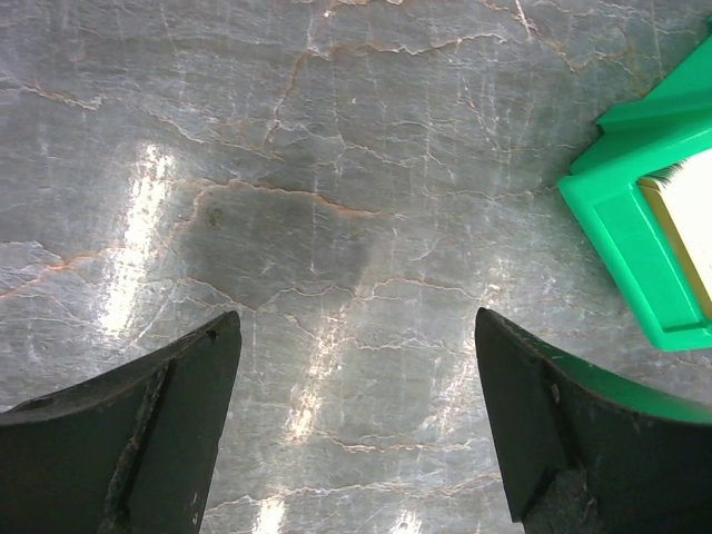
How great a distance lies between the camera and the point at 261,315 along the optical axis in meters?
0.204

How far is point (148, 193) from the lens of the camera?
0.180 meters

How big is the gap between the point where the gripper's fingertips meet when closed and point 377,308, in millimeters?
71

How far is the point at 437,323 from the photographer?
23.1cm

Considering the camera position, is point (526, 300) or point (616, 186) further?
point (526, 300)

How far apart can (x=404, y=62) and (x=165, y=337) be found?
0.165 meters

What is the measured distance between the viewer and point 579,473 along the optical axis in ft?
0.260

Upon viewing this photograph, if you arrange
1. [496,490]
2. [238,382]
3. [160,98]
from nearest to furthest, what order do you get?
1. [160,98]
2. [238,382]
3. [496,490]

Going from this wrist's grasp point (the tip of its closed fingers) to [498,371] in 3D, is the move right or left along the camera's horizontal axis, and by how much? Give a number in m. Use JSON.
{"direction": "right", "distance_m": 0.041}

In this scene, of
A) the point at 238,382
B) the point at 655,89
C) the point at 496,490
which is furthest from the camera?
the point at 496,490

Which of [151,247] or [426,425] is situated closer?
[151,247]

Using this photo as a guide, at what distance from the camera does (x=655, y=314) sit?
0.754 feet

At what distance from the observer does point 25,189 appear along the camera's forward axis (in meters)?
0.168

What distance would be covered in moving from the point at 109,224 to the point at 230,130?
2.49 inches

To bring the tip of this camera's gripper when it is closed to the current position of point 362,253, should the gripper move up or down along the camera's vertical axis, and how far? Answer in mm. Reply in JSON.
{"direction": "up", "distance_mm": 27}

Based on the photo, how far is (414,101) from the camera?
204 millimetres

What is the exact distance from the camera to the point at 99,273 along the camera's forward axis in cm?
18.1

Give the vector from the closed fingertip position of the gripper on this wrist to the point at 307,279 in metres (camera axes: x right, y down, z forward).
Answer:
(-0.024, -0.014, 0.057)

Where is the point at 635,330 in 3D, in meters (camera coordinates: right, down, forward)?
(0.172, 0.039, 0.272)

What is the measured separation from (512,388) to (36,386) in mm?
191

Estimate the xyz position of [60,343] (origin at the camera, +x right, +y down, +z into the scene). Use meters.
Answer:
(-0.127, 0.032, 0.182)

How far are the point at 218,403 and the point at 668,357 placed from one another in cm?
29.1

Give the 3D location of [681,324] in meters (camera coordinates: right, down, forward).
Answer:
(0.168, 0.030, 0.228)

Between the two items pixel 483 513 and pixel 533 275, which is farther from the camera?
pixel 483 513

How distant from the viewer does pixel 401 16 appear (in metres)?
0.195

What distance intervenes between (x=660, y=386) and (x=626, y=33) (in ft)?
0.721

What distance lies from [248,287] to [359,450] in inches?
4.21
